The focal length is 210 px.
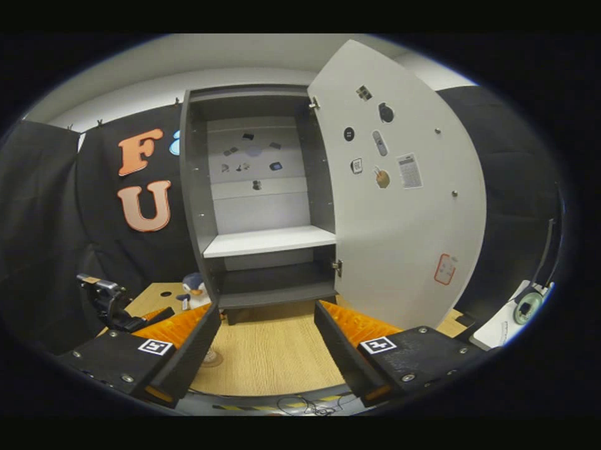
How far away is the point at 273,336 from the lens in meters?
0.488

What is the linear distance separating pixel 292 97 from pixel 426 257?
0.647 meters

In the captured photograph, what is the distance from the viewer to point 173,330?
0.082m

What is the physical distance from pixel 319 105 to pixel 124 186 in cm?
106.1

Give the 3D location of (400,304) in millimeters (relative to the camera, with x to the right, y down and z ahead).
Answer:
(189, 158, 302)

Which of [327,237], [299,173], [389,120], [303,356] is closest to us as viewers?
[389,120]

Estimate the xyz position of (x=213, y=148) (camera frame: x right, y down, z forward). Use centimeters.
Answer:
(-35.2, -37.5, 72.5)

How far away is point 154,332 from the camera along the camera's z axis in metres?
0.073

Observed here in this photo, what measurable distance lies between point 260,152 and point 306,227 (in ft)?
1.344

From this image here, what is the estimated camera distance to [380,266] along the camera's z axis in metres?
0.365

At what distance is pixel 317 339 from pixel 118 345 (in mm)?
536

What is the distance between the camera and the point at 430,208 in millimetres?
222

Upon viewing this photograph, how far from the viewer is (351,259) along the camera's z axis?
1.602 feet

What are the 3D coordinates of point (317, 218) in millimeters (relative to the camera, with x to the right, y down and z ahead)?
(66, -29, 773)

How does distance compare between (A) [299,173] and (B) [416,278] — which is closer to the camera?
(B) [416,278]

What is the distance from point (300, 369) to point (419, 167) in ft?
1.695

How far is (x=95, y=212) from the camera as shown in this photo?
68.5 cm

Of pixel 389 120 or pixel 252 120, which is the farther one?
pixel 252 120

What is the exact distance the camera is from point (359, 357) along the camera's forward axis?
0.070 m

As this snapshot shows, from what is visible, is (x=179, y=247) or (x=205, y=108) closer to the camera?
(x=205, y=108)

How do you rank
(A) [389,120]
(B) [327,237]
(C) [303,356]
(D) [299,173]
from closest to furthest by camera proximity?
1. (A) [389,120]
2. (C) [303,356]
3. (B) [327,237]
4. (D) [299,173]

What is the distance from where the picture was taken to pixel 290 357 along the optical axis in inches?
15.91

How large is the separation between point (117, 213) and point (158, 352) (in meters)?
1.187
